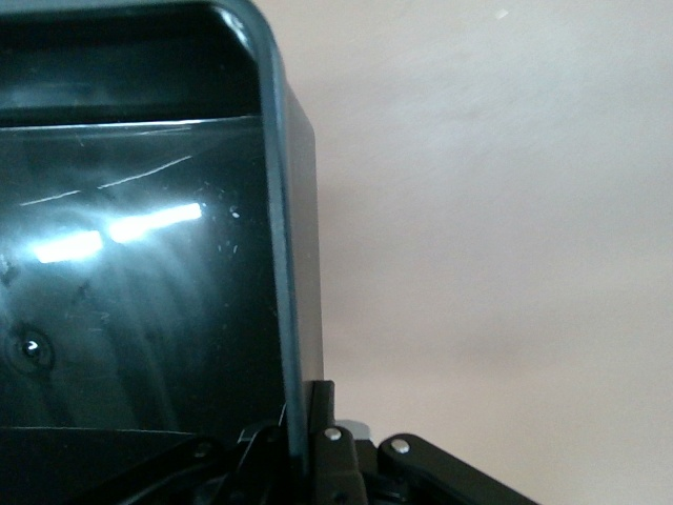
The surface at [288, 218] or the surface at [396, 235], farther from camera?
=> Given the surface at [288, 218] and the surface at [396, 235], the farther one from the lens is the surface at [396, 235].
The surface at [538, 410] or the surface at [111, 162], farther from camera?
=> Given the surface at [538, 410] and the surface at [111, 162], the farther one from the lens is the surface at [538, 410].
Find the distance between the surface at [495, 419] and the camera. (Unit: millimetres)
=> The camera is separated from the surface at [495, 419] by 408 millimetres.
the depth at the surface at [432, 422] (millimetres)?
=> The distance between the lens and the surface at [432, 422] is 410 millimetres.
